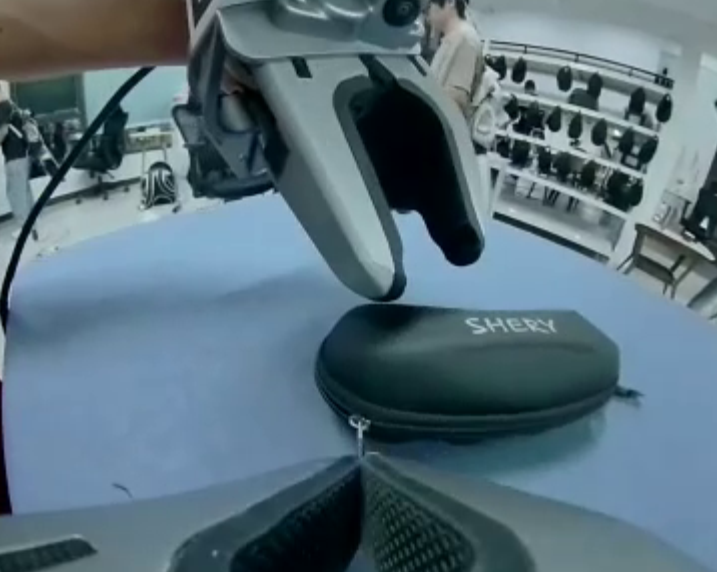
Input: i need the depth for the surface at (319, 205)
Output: 9.8 cm.
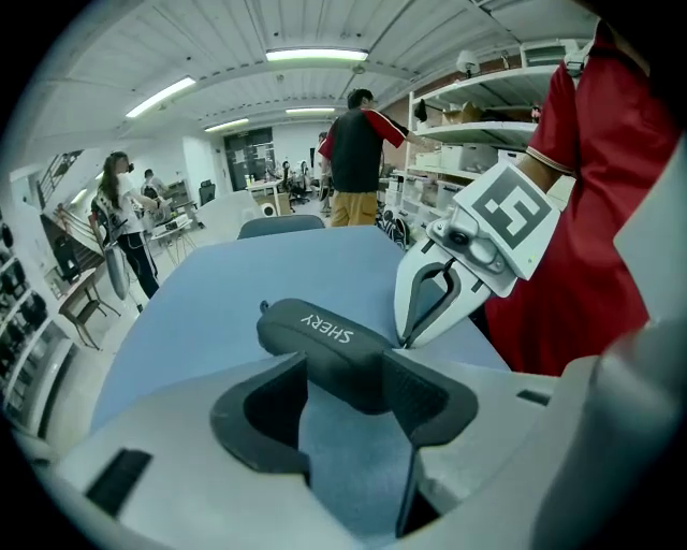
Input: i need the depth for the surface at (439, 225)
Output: 14.2 cm.
